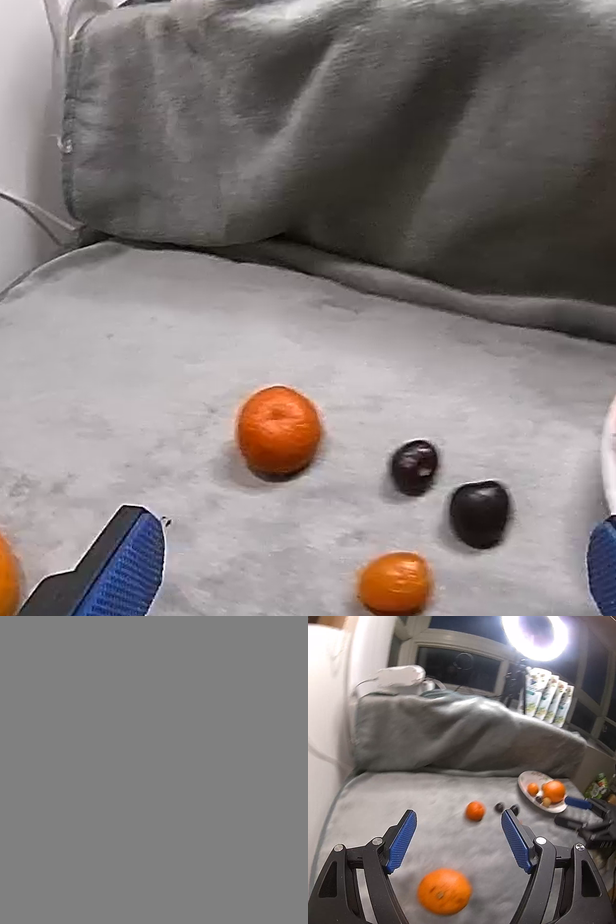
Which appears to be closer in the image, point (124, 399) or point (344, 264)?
point (124, 399)

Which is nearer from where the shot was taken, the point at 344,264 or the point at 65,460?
the point at 65,460

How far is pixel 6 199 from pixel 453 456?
0.428m

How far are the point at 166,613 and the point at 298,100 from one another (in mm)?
281

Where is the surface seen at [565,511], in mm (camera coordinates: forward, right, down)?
(228, 108, 85)

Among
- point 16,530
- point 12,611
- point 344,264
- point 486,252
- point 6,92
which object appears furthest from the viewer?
point 6,92

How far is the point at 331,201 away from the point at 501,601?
0.264 metres

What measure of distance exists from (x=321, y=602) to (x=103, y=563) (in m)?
0.152

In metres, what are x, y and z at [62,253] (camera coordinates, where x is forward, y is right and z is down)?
(0.515, -0.221, -0.051)

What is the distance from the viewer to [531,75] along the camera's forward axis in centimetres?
26.7

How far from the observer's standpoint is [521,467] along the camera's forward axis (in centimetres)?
25.2

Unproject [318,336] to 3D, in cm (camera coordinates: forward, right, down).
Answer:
(35.8, 0.6, 1.6)

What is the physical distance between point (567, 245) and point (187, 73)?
27.4 cm

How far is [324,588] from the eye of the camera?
223 millimetres

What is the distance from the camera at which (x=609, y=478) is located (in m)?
0.203

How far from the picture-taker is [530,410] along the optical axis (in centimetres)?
28.0

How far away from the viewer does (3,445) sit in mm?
325

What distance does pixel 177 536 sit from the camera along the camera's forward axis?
256 mm

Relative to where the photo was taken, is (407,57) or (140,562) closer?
(140,562)

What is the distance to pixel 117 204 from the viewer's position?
18.70 inches

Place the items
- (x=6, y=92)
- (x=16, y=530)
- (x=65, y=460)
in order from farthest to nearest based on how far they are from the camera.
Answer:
(x=6, y=92) → (x=65, y=460) → (x=16, y=530)

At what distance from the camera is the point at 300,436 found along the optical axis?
26.9 centimetres

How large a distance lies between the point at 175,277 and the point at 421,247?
0.611 feet
